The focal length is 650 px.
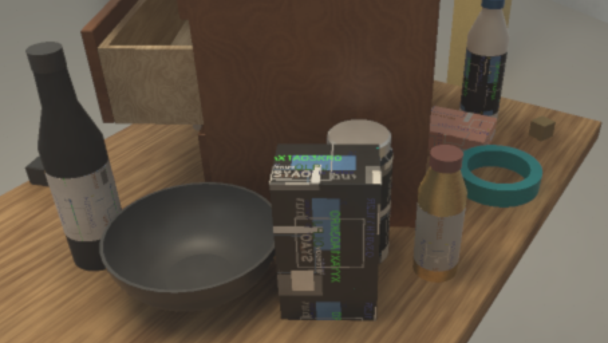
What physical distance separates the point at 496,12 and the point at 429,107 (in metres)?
0.27

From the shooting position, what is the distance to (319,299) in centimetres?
60.0

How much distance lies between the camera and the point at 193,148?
897 mm

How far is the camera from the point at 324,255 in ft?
1.87

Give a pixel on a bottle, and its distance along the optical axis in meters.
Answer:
[72, 157], 0.617 meters

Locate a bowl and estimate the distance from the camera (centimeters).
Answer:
(190, 245), 70.8 centimeters

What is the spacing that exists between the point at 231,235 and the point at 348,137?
0.18 meters

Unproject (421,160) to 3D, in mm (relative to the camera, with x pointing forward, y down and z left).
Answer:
(682, -12, -123)

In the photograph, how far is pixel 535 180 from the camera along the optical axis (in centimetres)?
75.8

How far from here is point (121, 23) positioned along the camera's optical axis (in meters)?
0.72

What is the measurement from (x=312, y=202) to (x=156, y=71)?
9.29 inches

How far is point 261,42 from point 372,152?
0.15 m

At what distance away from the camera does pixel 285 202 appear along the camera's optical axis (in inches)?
21.37

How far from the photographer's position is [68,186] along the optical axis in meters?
0.63

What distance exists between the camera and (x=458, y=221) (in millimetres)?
616

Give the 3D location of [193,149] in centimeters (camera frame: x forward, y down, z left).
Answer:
(89.4, -2.9, 14.8)
